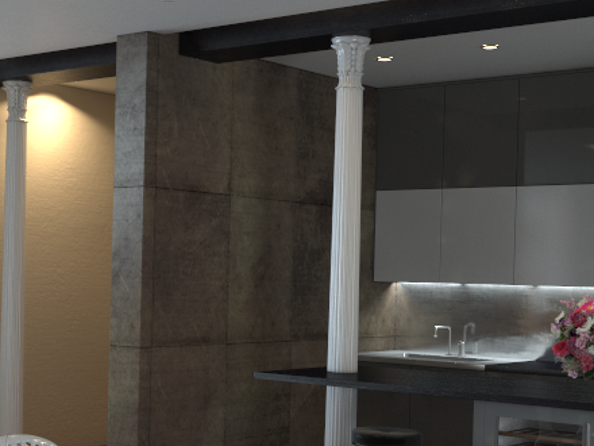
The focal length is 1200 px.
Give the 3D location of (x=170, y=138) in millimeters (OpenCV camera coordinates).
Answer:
(-807, -539, 7646)

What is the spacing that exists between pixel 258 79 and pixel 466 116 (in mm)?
1735

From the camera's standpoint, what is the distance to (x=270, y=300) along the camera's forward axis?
8.50 metres

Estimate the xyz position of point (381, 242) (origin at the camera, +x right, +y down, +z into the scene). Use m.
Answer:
(0.66, 0.16, 9.57)

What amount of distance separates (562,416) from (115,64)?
3.89 m

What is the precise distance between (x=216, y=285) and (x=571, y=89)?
2896 mm

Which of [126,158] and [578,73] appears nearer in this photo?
[126,158]

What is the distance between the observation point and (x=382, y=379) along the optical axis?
667 cm

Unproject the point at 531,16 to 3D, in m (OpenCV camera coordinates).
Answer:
(1.23, -1.08, 6.57)

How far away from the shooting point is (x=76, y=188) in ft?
32.0

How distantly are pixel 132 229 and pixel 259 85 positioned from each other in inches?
61.6

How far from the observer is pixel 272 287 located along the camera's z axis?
335 inches

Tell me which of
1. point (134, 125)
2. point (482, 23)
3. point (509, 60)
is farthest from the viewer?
point (509, 60)

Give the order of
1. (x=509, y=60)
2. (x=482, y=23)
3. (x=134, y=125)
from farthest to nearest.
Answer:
(x=509, y=60)
(x=134, y=125)
(x=482, y=23)

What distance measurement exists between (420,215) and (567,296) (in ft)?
4.08

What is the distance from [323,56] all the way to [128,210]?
1.80 metres

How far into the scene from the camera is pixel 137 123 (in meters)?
7.50

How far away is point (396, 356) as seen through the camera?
31.1 feet

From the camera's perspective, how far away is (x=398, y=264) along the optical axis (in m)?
9.47

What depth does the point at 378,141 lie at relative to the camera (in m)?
9.64

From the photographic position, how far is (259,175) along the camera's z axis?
27.6 ft

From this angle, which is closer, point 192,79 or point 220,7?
point 220,7

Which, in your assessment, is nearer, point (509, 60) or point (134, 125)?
point (134, 125)
